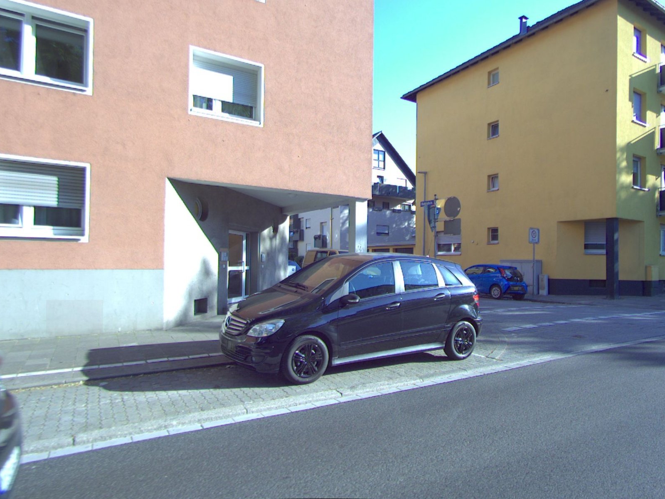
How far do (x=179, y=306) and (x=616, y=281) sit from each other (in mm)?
19326

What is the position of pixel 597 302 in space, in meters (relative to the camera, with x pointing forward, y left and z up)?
(15.22, -9.75, -1.89)

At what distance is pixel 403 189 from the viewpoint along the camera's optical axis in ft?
151

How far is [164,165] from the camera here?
8.21 metres

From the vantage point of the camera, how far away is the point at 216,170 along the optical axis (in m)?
8.75

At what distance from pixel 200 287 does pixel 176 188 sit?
2.28 m

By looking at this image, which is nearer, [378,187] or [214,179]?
[214,179]

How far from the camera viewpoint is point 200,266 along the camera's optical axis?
9.60m

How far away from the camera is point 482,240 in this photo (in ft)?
75.6

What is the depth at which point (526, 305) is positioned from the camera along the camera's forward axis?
1375cm

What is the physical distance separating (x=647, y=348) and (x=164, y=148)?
9.59 m

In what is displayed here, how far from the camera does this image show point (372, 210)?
43615 mm

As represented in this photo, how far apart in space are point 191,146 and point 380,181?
36.9 m

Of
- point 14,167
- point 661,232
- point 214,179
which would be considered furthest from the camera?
point 661,232

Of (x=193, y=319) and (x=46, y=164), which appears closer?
(x=46, y=164)

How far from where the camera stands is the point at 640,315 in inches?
440

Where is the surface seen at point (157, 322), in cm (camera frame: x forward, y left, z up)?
(817, 353, -142)

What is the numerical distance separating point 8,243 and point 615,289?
73.0 feet

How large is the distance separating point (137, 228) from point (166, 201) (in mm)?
787

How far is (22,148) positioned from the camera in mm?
7064

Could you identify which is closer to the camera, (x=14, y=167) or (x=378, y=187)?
(x=14, y=167)

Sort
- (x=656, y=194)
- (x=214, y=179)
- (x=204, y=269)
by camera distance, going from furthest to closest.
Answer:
1. (x=656, y=194)
2. (x=204, y=269)
3. (x=214, y=179)

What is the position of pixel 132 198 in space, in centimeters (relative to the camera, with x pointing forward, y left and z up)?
(792, 390, 95)
